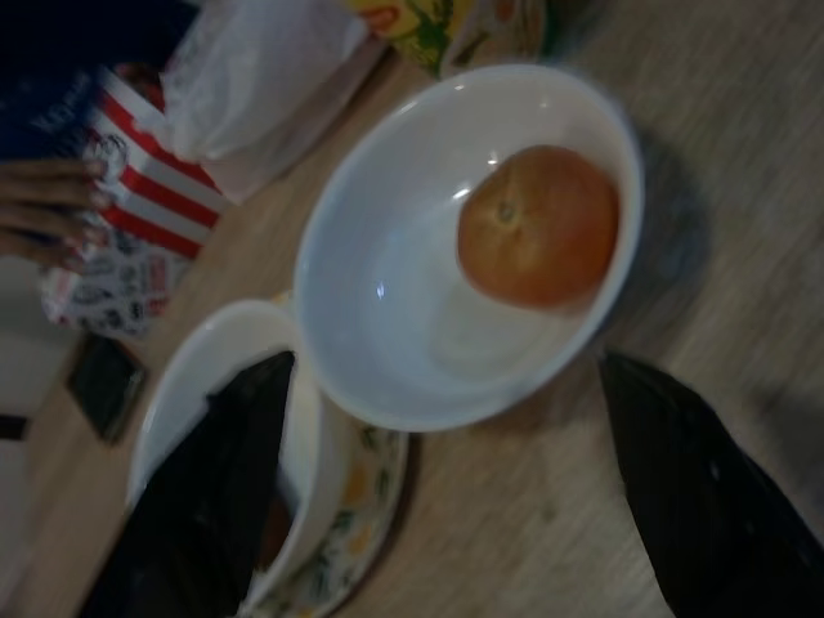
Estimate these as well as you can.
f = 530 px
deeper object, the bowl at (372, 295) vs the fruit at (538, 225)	bowl
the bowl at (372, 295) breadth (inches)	5.9
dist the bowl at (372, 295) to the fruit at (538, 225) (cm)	10.2
